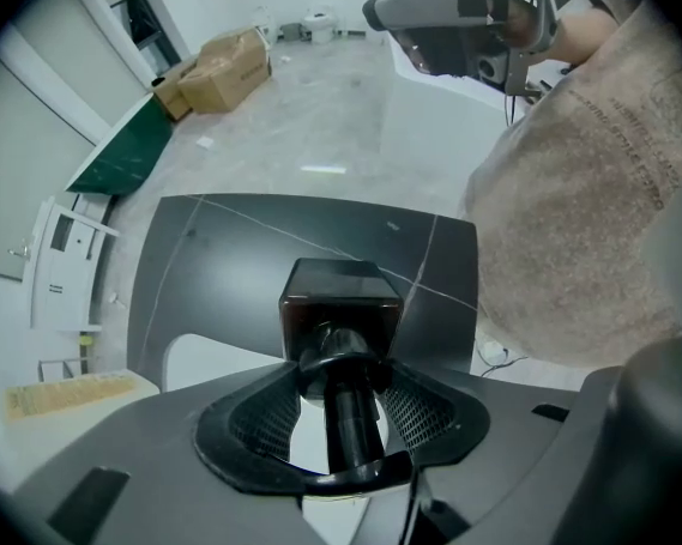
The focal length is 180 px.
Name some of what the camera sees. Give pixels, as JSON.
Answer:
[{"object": "dark square bottle", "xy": [339, 297]}]

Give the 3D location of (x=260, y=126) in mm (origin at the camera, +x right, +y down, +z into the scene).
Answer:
(-671, -1233, 1207)

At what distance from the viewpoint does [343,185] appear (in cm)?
106.8

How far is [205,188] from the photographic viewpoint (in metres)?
1.09

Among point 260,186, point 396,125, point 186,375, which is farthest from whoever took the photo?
point 260,186

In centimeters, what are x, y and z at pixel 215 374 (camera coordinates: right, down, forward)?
(-15.0, 12.2, 17.4)

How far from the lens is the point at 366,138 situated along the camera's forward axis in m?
1.16

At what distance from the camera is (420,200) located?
1034mm

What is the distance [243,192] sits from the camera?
1073mm

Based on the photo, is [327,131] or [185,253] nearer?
[185,253]

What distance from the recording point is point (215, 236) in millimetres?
198

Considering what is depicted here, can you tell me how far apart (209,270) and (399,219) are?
0.23 m

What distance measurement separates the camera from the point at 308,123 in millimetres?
1198

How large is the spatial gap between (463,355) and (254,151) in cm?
161.3

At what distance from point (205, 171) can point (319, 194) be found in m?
0.99

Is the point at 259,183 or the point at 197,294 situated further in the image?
the point at 259,183

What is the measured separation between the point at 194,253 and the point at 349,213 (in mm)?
200

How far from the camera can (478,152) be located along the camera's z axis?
32.22 inches
